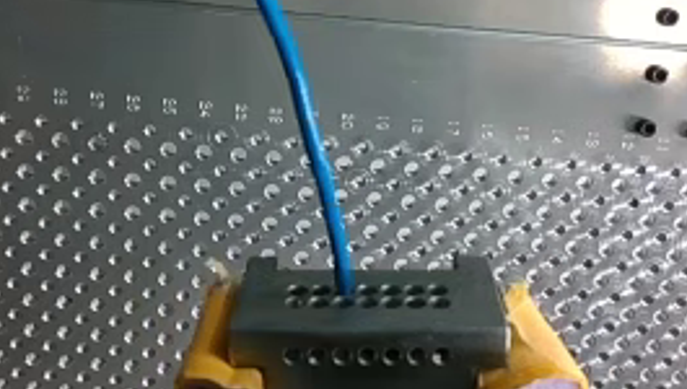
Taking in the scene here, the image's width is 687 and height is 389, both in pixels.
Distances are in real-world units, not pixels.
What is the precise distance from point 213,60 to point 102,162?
0.288 feet

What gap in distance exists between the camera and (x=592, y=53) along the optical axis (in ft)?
1.40

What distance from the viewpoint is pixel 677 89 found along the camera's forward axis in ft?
1.42

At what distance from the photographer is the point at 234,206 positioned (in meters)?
0.46

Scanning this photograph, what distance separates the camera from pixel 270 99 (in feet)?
1.43

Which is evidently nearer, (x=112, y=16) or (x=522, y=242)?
(x=112, y=16)

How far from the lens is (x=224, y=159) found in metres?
0.45

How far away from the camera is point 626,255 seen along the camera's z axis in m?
0.46

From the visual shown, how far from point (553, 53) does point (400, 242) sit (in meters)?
0.14

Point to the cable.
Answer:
(302,92)

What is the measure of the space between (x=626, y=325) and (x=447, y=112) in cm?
17.4

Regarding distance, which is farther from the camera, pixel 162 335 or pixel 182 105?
pixel 162 335

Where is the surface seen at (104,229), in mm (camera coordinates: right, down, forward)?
(-140, 21, 460)

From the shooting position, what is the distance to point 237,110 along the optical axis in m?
0.44

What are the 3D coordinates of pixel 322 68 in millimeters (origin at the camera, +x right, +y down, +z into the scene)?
(-11, -69, 431)

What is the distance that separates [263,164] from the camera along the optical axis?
44.8 cm

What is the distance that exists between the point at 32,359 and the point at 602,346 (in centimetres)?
35.4
